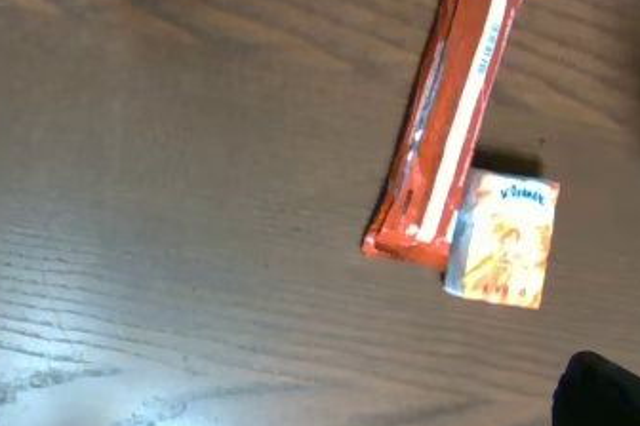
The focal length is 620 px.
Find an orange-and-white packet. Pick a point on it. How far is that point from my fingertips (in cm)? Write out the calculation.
Where the fingertips would meet: at (250, 385), depth ≈ 9.5 cm
Orange-and-white packet: at (408, 234), depth ≈ 35.0 cm
Forward = object depth - fingertip depth = 35.0 - 9.5 = 25.5 cm
Right of the fingertips ≈ 8.7 cm
Down from the fingertips ≈ 0.5 cm
Straight-line distance = √(forward² + right² + down²) = √(25.5² + 8.7² + 0.5²) = 26.9 cm
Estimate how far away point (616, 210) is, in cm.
39.5
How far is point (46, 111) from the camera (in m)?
0.322
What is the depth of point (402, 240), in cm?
35.1
